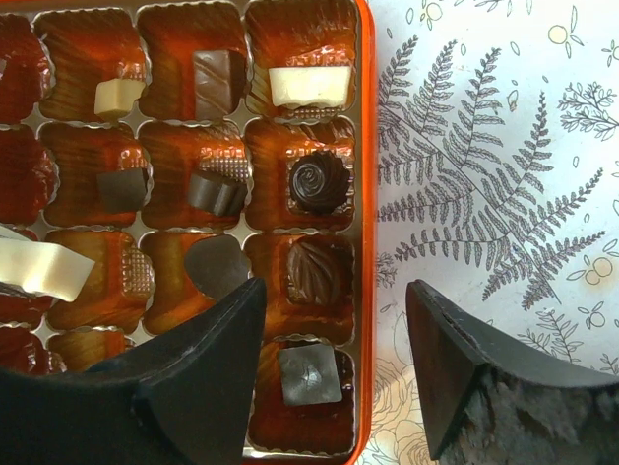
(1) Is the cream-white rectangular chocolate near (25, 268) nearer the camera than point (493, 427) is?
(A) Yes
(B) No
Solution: (B) No
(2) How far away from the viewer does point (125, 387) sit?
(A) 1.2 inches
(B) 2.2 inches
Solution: (B) 2.2 inches
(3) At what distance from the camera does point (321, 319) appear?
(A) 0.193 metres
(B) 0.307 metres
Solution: (A) 0.193 metres
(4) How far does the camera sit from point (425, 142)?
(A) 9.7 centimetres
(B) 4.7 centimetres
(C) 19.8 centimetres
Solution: (C) 19.8 centimetres
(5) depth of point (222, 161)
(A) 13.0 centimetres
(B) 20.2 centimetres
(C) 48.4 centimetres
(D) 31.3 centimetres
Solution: (B) 20.2 centimetres
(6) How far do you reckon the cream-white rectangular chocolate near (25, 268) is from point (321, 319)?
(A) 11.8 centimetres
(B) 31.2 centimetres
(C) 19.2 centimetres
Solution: (A) 11.8 centimetres
